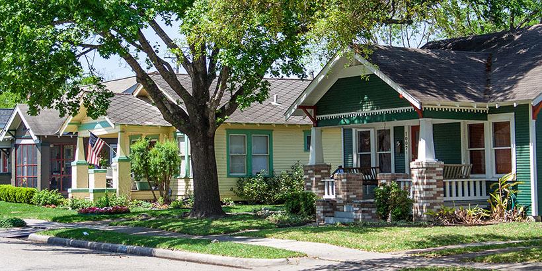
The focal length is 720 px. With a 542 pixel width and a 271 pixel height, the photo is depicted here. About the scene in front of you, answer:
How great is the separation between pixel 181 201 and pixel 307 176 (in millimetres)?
7253

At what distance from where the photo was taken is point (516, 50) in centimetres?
2191

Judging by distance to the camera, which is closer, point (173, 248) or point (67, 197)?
point (173, 248)

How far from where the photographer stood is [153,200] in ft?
98.4

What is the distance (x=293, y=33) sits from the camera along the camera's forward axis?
19578 mm

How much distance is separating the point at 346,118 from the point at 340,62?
5.79 ft

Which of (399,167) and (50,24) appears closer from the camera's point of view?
(50,24)

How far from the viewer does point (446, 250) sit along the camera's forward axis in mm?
14188

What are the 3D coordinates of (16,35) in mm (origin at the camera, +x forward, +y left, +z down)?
(18484, 6489, -2557)

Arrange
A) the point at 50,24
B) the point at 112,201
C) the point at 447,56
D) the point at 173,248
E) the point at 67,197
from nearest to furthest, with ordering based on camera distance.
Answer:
the point at 173,248
the point at 50,24
the point at 447,56
the point at 112,201
the point at 67,197

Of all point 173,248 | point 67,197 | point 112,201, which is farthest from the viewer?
point 67,197

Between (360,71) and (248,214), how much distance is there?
230 inches

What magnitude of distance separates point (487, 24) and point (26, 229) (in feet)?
84.9

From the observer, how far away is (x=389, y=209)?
19.6 metres

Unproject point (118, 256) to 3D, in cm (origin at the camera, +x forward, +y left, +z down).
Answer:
(1573, 331, 263)

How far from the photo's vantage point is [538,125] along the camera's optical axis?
764 inches

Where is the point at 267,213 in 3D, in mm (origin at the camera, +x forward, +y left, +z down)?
(23078, 116, 2476)

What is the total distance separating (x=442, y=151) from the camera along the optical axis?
22.0 metres

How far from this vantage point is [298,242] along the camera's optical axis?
16406 mm

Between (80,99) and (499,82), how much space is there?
51.7ft

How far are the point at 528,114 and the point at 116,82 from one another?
30453 mm

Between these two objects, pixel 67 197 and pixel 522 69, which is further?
pixel 67 197

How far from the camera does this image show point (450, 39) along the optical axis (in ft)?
84.6
